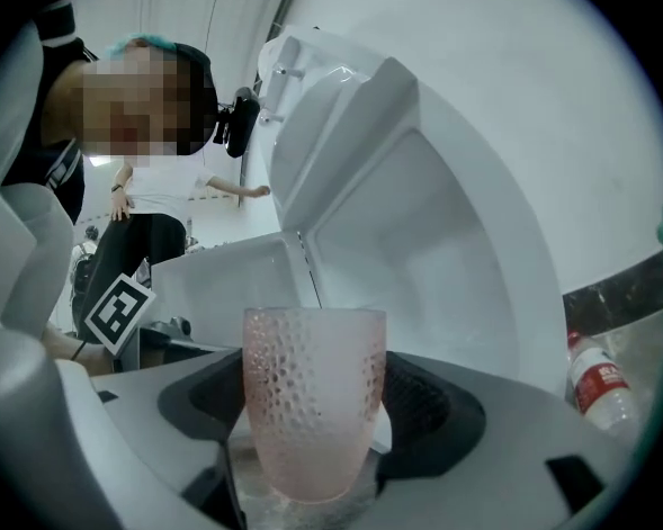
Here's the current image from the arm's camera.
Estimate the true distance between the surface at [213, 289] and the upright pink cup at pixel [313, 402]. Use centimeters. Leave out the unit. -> 30.3
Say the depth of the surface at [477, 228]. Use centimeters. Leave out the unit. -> 20.9
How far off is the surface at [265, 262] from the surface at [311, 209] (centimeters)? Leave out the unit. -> 13.2
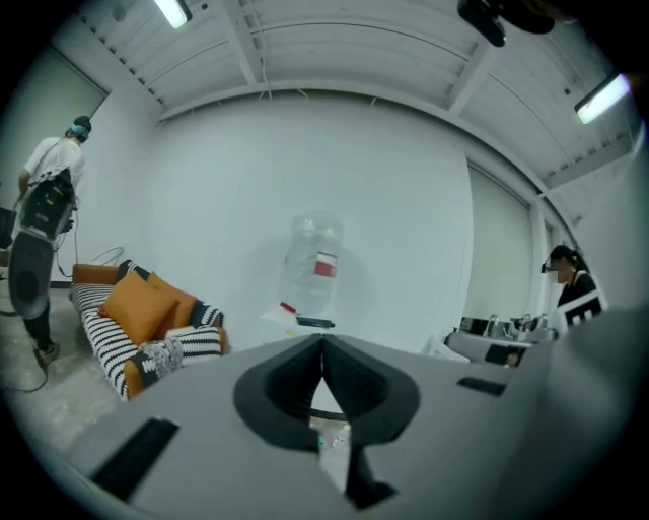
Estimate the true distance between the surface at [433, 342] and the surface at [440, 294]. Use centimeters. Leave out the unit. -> 33.3
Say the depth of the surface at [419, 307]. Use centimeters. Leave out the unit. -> 85.0
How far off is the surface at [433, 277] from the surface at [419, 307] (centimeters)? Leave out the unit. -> 21.2
